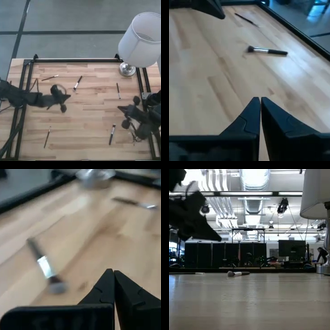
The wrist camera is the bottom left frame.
Prompt: The distance from the gripper fingertips to the brush located at (44, 267) is what?
A: 96mm
B: 173mm
Response: B

